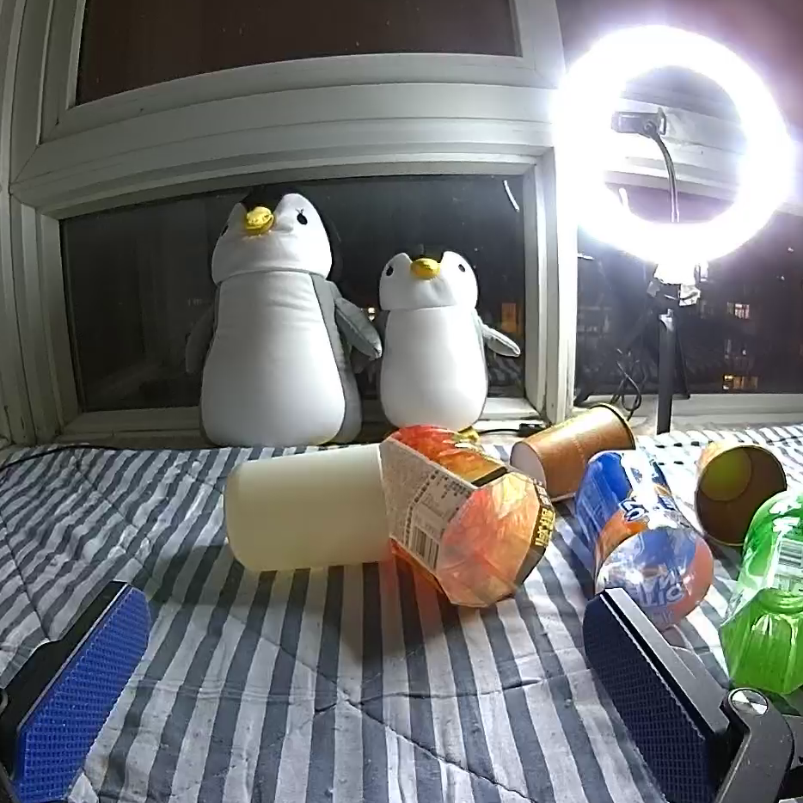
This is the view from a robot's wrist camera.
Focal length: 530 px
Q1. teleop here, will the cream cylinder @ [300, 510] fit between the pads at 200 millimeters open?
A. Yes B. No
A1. A. Yes

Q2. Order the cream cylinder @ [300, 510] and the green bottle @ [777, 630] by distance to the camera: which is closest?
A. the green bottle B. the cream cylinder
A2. A. the green bottle

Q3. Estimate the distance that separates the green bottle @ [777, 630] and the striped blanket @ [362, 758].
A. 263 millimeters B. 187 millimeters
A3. B. 187 millimeters

